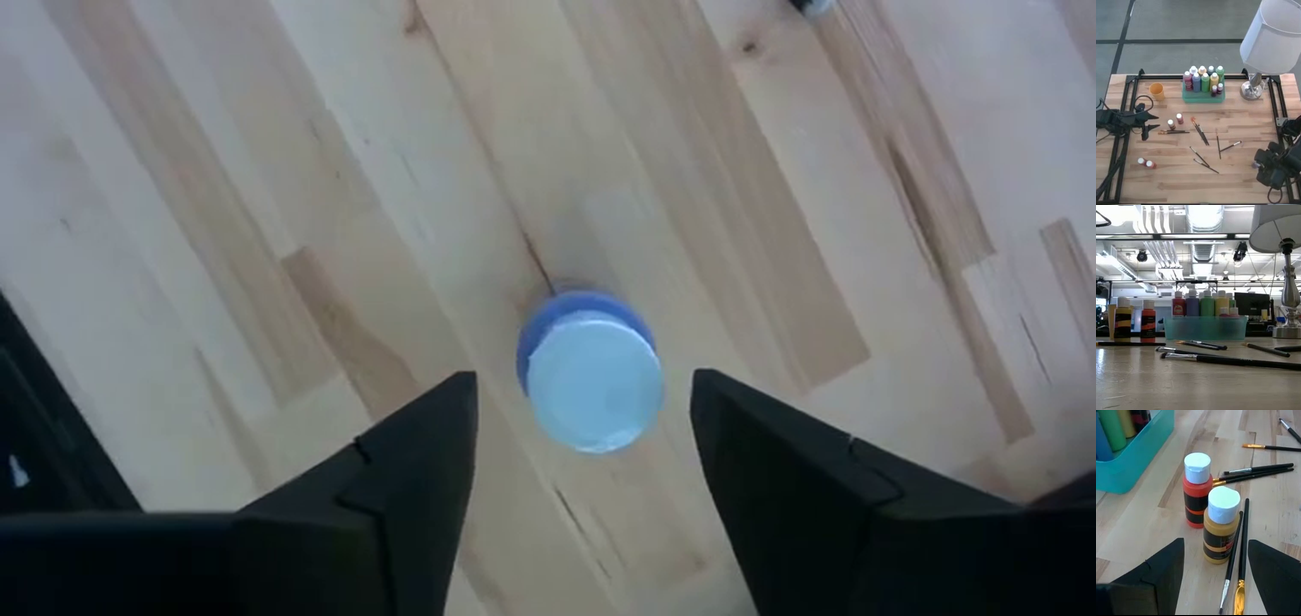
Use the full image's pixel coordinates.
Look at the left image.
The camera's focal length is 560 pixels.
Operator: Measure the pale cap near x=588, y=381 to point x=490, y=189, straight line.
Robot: 10.0 centimetres
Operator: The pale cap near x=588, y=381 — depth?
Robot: 11.1 centimetres
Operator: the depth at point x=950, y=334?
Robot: 19.2 centimetres
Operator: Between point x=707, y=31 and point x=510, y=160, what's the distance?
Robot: 7.8 centimetres
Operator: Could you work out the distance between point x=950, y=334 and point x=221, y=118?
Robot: 26.6 centimetres
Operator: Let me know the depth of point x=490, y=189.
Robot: 19.0 centimetres
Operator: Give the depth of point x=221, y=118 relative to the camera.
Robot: 19.3 centimetres
